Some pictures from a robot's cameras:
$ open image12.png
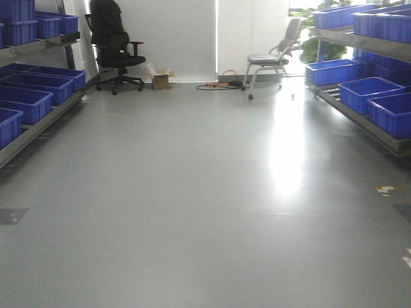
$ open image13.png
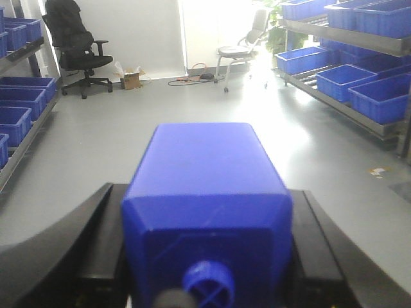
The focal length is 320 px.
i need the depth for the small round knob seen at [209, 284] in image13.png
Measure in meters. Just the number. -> 0.07
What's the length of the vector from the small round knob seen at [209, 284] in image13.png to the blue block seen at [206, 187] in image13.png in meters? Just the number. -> 0.02
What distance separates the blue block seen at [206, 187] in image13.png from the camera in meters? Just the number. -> 0.08
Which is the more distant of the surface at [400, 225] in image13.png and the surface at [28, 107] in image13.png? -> surface at [28, 107] in image13.png
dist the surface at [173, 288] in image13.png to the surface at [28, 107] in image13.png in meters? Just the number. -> 2.57
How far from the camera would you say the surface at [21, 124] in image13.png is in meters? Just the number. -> 2.13
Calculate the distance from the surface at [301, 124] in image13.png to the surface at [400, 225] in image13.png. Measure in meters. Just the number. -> 1.27
